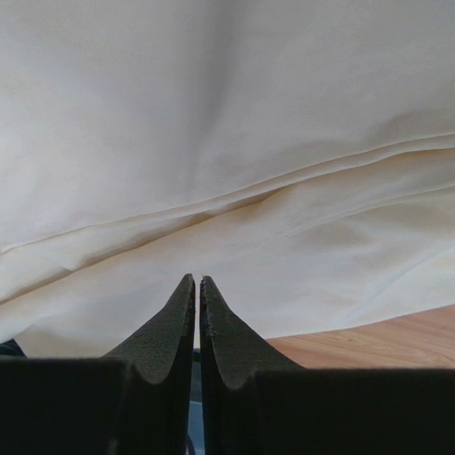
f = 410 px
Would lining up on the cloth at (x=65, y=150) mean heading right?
No.
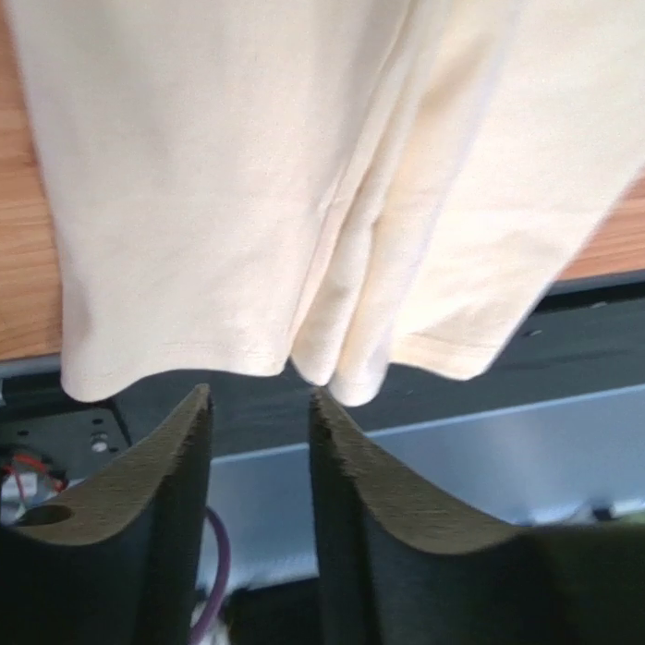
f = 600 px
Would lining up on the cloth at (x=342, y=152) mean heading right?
Yes.
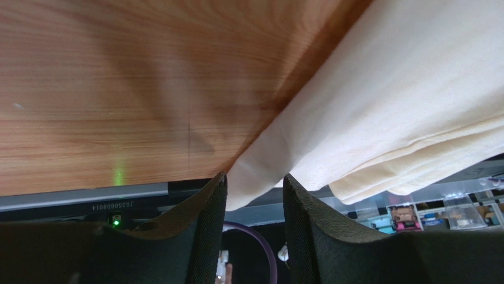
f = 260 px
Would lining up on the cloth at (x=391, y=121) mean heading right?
Yes.
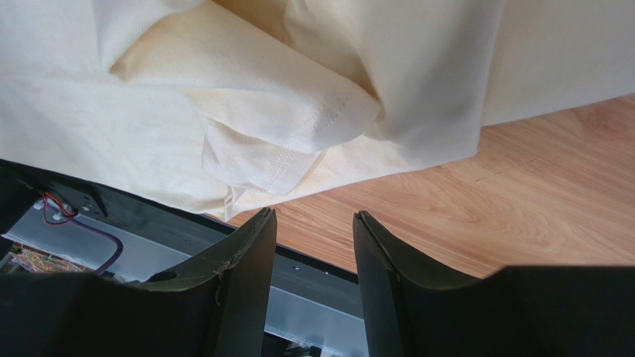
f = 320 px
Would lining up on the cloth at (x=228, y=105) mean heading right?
No.
